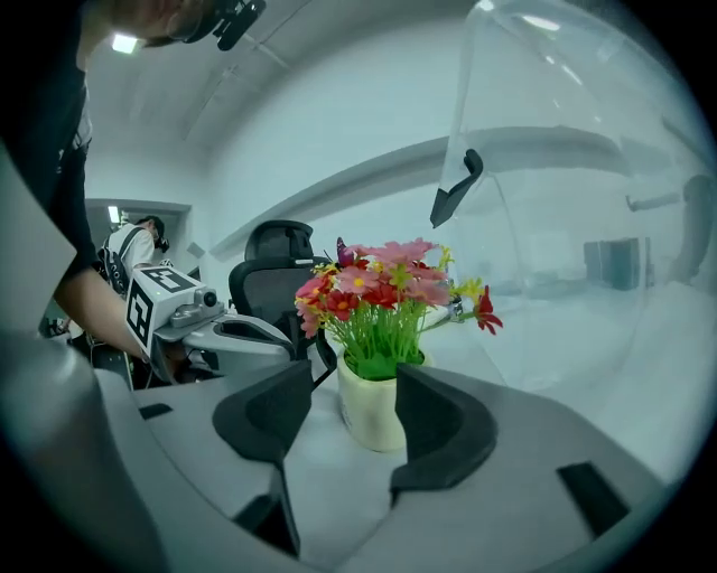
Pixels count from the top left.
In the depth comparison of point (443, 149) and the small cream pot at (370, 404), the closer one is the small cream pot at (370, 404).
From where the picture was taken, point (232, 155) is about 137.8 centimeters away.
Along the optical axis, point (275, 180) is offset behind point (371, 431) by 98.0 centimeters.
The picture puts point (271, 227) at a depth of 59.4 centimeters.
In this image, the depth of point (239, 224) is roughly 137.6 centimeters.
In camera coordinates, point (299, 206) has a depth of 120.0 centimeters.
